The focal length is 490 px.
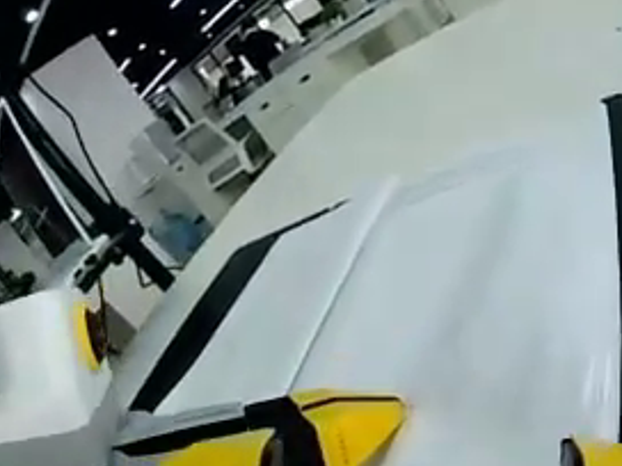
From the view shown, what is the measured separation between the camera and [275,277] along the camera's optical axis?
0.46 metres

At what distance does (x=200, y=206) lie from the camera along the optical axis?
3674mm

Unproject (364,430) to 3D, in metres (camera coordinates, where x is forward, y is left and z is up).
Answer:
(0.181, -0.019, -0.079)

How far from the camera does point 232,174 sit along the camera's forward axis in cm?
334.2

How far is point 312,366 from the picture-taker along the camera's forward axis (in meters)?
0.28

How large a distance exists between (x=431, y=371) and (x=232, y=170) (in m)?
3.24

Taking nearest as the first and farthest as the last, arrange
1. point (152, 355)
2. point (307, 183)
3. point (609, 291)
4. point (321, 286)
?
point (609, 291) < point (321, 286) < point (152, 355) < point (307, 183)

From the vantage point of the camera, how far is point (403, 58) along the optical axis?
97.3cm

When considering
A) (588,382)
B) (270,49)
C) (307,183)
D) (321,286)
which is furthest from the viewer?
(270,49)

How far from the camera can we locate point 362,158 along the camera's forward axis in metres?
0.58

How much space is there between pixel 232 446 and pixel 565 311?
0.14 m

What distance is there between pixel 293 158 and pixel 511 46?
1.382 feet

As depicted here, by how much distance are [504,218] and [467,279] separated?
1.87 inches

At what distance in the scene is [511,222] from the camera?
0.826 feet

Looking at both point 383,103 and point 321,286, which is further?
point 383,103

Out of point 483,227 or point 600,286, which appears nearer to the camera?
point 600,286

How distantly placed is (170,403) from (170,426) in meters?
0.23

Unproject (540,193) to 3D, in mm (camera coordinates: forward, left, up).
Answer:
(255, -131, 24)

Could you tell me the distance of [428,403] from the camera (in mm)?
192

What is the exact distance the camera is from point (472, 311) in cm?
21.8

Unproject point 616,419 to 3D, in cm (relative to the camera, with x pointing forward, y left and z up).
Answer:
(12.9, -9.9, -6.4)

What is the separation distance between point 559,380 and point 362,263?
0.20 meters

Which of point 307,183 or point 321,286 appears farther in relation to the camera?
point 307,183
